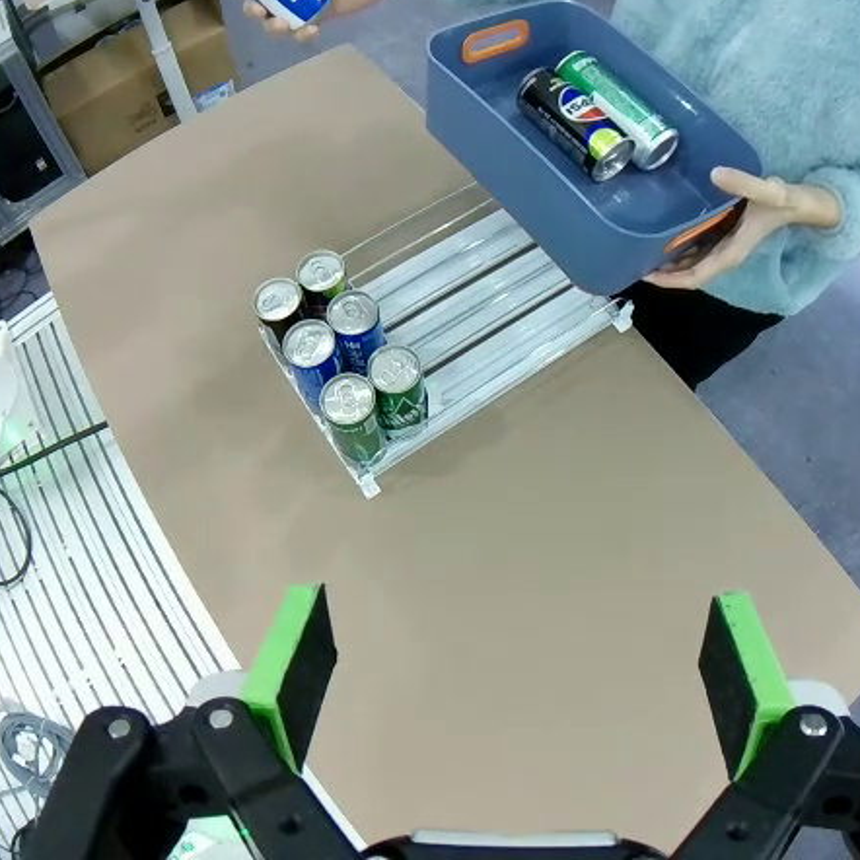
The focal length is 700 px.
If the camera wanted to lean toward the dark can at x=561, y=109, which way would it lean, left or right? right
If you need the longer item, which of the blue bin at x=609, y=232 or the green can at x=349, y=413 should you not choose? the green can
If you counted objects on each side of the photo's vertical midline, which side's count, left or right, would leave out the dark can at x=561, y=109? left
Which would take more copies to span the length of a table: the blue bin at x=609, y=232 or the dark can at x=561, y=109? the dark can
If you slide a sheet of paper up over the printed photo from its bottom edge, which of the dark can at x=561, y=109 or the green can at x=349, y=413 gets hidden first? the green can
